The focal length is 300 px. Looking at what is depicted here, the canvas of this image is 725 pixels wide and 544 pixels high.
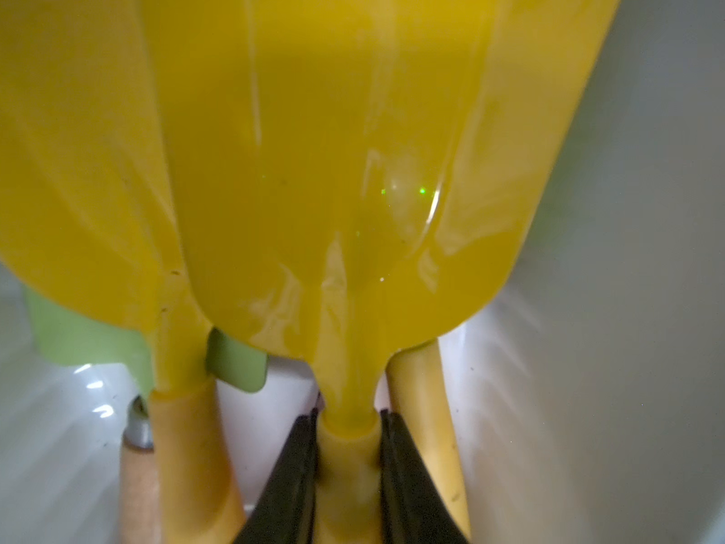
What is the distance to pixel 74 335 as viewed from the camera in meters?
0.08

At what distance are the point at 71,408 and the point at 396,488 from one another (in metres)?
0.11

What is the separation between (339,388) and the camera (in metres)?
0.07

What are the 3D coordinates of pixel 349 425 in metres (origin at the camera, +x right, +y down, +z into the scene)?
(-0.003, 0.034, 0.074)

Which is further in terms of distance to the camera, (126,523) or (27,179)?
(126,523)

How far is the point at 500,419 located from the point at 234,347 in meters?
0.09

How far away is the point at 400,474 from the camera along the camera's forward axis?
0.07m

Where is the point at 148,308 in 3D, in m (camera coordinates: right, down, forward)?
(-0.056, 0.009, 0.076)

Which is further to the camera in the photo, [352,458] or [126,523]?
[126,523]

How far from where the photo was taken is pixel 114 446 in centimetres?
10.9

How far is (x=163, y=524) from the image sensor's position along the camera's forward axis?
77mm

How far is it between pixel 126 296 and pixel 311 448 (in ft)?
0.20

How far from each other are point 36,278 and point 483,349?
0.423ft

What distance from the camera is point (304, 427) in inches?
3.32

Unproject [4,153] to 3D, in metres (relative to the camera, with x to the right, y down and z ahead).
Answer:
(-0.077, -0.024, 0.059)

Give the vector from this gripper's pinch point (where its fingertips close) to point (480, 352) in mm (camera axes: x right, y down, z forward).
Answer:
(47, -22, 12)

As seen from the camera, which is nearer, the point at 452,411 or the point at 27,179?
the point at 27,179

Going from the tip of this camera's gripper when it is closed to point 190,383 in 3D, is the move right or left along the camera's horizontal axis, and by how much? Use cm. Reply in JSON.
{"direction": "left", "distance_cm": 3.8}

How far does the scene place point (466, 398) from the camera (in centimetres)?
11.8

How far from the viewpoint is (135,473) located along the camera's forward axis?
0.09m

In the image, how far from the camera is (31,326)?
8.3 cm

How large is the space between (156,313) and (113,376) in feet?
0.15

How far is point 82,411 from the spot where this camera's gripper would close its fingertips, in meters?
0.09

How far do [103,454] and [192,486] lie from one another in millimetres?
63

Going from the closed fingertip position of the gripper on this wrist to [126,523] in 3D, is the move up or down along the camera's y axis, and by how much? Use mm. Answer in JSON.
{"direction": "down", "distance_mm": 27}
